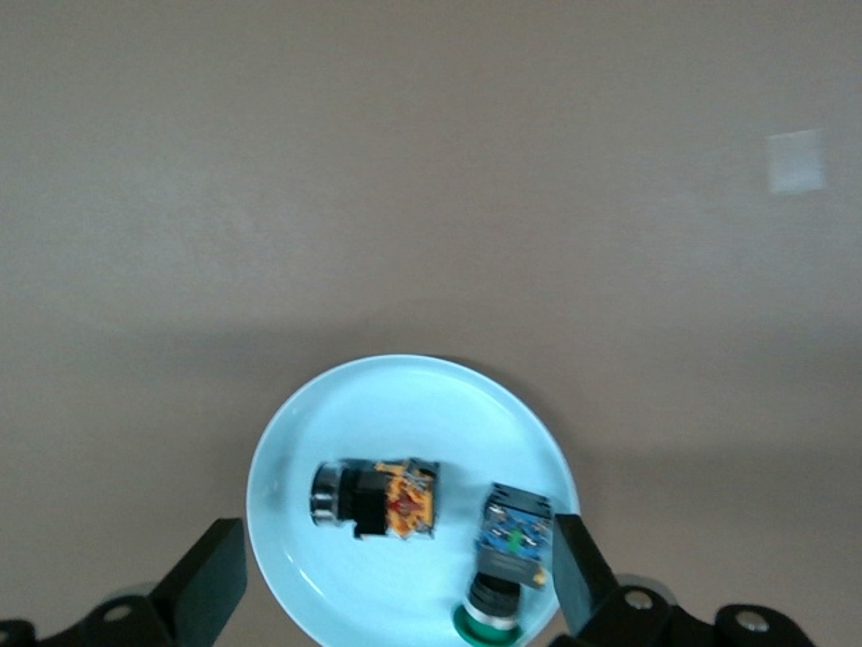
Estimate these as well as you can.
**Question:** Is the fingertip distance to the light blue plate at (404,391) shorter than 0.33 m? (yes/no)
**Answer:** yes

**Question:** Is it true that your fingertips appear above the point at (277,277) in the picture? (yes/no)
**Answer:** no

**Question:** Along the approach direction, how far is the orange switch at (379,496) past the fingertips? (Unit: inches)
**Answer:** approximately 4.2 in

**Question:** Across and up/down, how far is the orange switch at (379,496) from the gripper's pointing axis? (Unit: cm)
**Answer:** 1.9 cm to the left / 3.5 cm down

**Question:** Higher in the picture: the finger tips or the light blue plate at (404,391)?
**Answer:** the light blue plate at (404,391)

